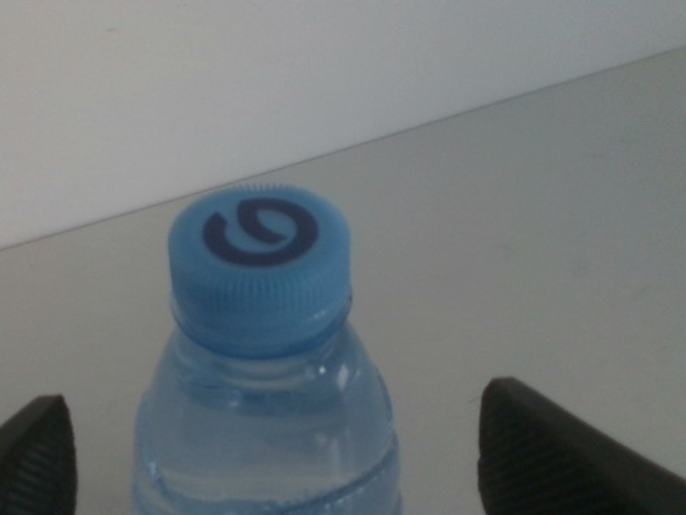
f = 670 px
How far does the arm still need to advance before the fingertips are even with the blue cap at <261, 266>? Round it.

23cm

